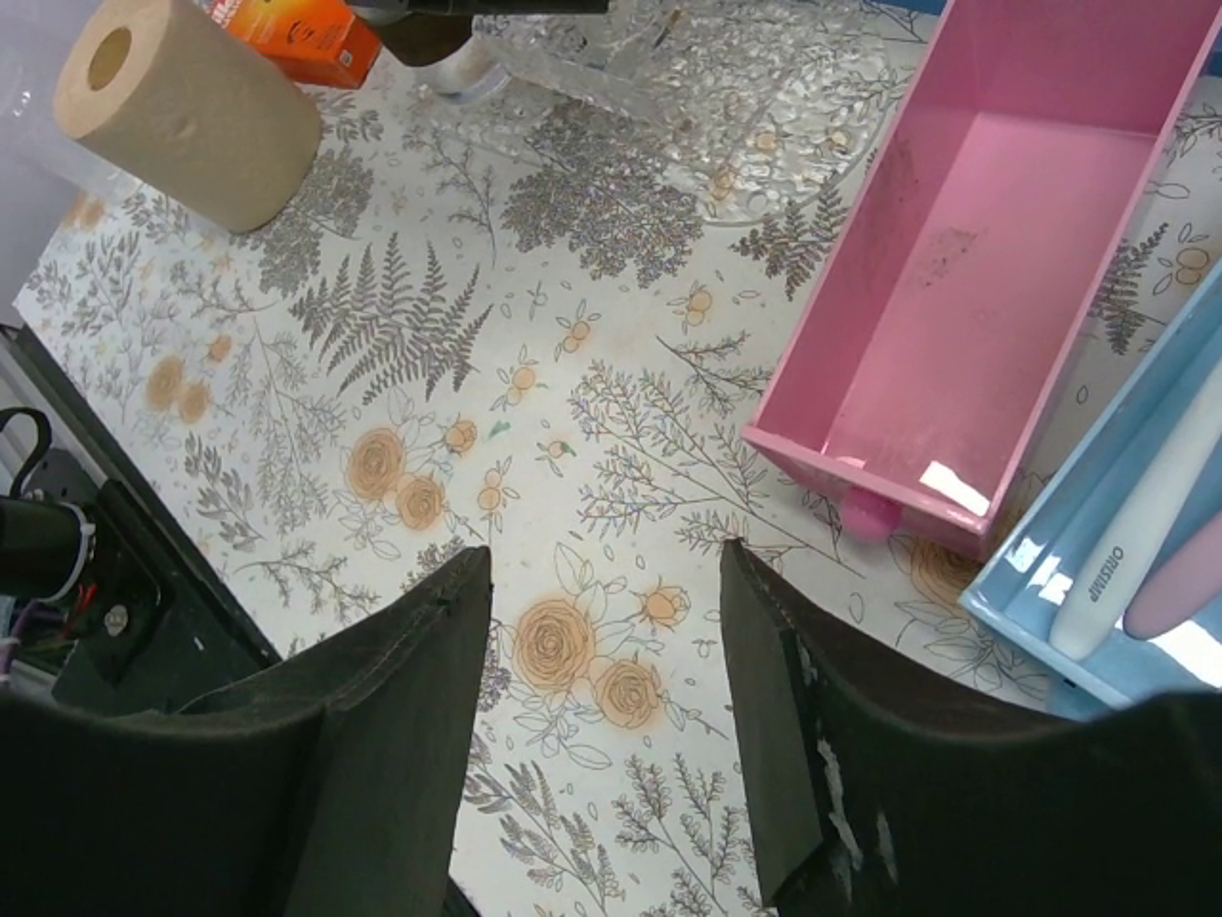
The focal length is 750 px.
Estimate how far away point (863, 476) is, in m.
0.210
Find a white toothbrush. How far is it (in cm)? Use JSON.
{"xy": [1117, 564], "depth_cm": 22.0}
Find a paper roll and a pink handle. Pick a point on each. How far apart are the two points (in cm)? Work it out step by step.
Paper roll: at (163, 94), depth ≈ 40.8 cm
Pink handle: at (867, 514), depth ≈ 23.5 cm
Offset across the image ≈ 39.4 cm
Depth offset = 40.8 − 23.5 = 17.3 cm
Straight-line distance = √(offset across the image² + depth offset²) = √(39.4² + 17.3²) = 43.0 cm
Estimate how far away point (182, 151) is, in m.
0.433
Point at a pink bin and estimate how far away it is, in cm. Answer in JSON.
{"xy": [930, 344], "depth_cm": 28.1}
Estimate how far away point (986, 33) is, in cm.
25.2
